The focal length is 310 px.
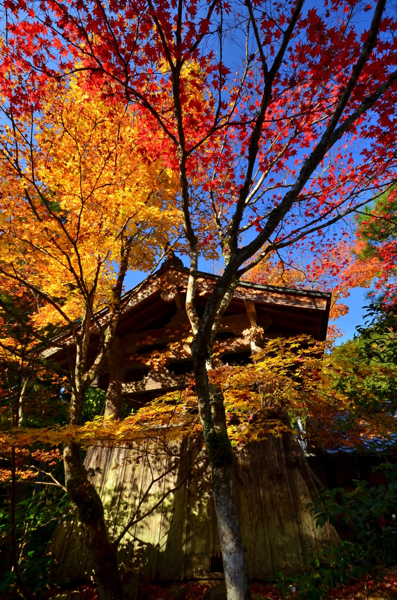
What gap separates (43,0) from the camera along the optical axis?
5125 mm

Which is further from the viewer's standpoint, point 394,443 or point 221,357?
point 221,357

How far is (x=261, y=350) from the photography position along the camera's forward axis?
6375 millimetres

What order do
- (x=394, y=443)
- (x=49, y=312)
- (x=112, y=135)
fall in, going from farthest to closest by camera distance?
1. (x=49, y=312)
2. (x=112, y=135)
3. (x=394, y=443)

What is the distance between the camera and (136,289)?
8.34 meters

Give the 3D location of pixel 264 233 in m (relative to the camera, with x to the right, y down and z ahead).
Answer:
(0.83, -0.84, 3.96)

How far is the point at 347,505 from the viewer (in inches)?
137

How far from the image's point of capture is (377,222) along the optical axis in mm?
19344

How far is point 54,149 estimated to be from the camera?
8359mm

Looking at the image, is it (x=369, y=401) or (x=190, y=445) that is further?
(x=190, y=445)

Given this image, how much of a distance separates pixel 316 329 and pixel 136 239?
18.1 feet

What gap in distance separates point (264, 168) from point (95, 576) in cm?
973

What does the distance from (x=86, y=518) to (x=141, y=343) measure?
13.6 ft

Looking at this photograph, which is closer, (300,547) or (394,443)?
(394,443)

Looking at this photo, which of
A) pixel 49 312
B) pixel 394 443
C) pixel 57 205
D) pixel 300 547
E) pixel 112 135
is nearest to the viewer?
pixel 394 443

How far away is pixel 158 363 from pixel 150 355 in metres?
0.54

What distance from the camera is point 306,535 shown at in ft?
17.6

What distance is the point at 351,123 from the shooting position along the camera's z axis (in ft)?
12.7

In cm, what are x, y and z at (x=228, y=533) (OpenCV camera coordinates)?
(35, 279, 374)

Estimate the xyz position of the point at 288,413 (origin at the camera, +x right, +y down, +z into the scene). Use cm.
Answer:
(221, 276, 763)

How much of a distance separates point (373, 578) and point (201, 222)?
9.32 m

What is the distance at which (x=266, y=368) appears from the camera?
19.4ft

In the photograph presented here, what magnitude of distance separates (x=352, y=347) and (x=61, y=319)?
918 centimetres
